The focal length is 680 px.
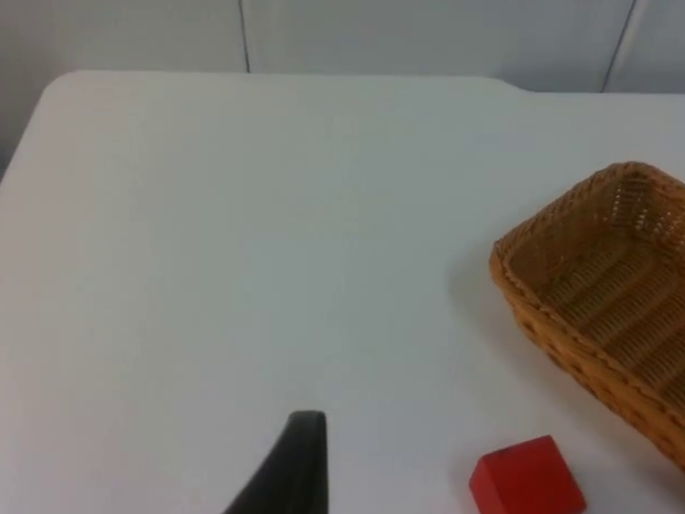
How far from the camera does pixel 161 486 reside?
0.448 meters

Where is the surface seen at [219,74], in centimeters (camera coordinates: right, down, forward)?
(-13.4, -19.9, 74.7)

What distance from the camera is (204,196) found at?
62.5 cm

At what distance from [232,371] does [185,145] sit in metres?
0.265

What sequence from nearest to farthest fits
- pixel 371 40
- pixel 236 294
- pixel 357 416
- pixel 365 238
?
pixel 357 416 → pixel 236 294 → pixel 365 238 → pixel 371 40

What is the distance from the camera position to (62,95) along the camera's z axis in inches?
28.25

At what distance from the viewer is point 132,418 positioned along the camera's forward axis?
480 mm

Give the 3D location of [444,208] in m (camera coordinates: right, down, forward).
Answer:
(0.094, -0.045, 0.621)

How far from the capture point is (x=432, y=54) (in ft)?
2.409

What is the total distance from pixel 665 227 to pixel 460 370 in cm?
21.5

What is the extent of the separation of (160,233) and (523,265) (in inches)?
12.09

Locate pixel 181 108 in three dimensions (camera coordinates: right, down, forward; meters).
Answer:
(-0.166, -0.153, 0.707)

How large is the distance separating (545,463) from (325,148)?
374 mm

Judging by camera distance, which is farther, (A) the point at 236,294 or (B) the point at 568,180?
(B) the point at 568,180

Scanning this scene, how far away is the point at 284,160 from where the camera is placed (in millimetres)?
658

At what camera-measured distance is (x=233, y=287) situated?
0.557 metres

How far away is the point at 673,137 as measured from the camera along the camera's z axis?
691 mm

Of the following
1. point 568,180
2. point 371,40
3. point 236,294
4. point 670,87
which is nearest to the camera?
point 236,294

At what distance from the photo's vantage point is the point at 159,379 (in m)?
0.500

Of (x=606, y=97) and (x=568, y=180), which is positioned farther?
(x=606, y=97)

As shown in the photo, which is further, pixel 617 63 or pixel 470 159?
pixel 617 63

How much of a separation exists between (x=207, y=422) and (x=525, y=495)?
219mm

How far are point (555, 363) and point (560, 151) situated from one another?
249mm
